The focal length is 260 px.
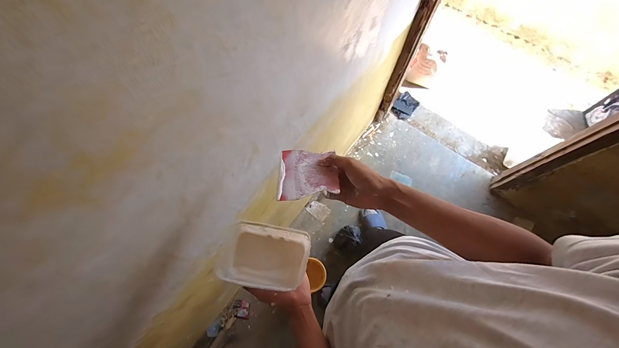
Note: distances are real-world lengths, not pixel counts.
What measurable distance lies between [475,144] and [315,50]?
1543mm

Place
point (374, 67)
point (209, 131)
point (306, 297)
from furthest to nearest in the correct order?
point (374, 67) > point (306, 297) > point (209, 131)

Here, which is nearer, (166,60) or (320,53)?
(166,60)

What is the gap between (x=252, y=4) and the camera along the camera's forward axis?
0.348 m

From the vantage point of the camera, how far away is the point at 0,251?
0.885 feet

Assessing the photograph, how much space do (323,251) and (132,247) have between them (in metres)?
1.132

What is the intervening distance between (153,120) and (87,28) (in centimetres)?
12.1

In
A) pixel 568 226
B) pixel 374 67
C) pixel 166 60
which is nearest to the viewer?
pixel 166 60

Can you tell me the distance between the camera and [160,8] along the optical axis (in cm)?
25.5

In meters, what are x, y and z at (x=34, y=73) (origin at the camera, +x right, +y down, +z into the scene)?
(-0.215, -0.079, 0.207)

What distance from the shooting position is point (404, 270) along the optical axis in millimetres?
412

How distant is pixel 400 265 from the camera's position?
0.429 m

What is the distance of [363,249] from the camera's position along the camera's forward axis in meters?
1.430

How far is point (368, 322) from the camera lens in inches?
15.52

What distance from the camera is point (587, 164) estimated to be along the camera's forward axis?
1.091 metres

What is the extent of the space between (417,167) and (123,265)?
61.27 inches

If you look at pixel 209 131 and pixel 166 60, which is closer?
pixel 166 60

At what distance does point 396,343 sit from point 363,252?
3.735ft

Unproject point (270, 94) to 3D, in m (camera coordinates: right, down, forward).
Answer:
(-0.075, -0.152, 0.503)

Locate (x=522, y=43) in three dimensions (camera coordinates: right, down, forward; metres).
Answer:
(1.641, -1.005, 2.033)

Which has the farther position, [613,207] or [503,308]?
[613,207]

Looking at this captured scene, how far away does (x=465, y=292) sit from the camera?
0.286 metres

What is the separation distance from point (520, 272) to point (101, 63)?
17.77 inches
